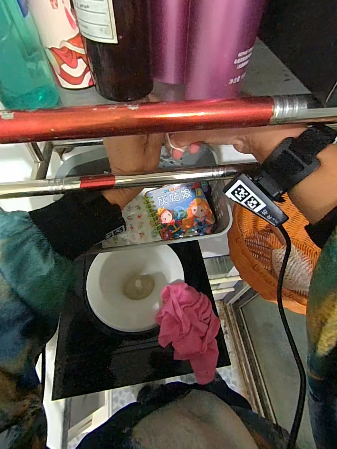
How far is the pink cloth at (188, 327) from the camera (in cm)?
37.0
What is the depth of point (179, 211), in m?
0.376
